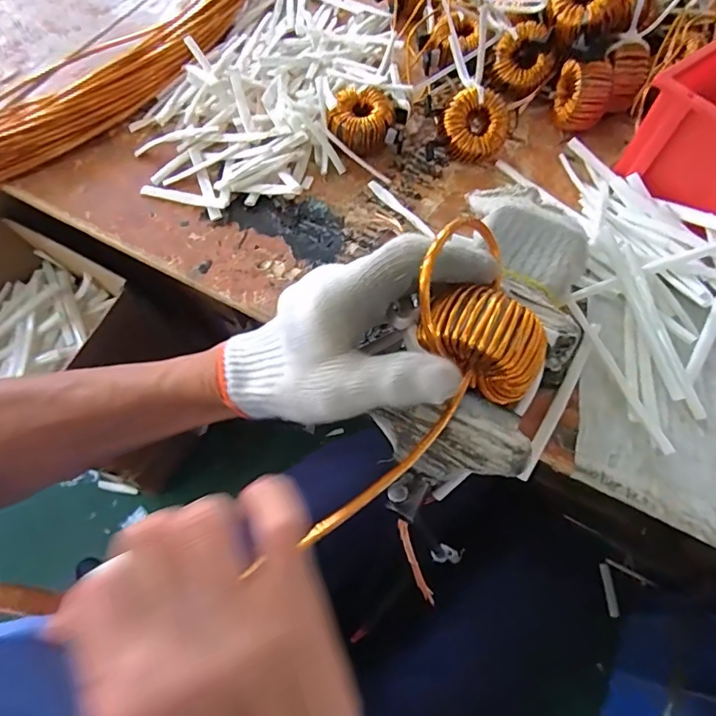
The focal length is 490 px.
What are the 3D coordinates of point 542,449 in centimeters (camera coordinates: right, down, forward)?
(15.2, 7.6, 41.0)

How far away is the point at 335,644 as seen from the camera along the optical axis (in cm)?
20.4

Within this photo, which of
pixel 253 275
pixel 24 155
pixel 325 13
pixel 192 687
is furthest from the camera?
pixel 325 13

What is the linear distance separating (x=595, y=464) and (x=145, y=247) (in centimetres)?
47.9

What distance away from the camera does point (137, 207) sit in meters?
0.53

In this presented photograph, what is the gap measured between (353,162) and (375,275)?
32.9 centimetres

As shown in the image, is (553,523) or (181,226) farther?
(553,523)

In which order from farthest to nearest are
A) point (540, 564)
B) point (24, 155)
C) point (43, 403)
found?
point (540, 564) → point (24, 155) → point (43, 403)

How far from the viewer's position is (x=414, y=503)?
33.1 cm

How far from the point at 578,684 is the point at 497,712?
8.03 inches

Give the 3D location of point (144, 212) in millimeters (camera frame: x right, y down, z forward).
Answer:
(-231, -158, 525)

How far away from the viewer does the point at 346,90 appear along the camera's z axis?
546 millimetres

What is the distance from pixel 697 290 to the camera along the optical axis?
0.44m

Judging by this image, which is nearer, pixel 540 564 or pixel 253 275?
pixel 253 275

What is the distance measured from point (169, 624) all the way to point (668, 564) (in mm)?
1205

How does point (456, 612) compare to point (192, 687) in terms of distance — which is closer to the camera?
point (192, 687)

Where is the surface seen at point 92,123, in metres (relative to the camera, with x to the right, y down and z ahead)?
(-0.309, -0.273, 0.563)

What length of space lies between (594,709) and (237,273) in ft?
3.77

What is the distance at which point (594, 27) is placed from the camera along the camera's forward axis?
19.82 inches

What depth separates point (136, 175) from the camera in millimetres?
550

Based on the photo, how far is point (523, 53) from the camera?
595 mm

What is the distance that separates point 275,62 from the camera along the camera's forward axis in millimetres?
570

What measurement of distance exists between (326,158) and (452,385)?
0.39 m
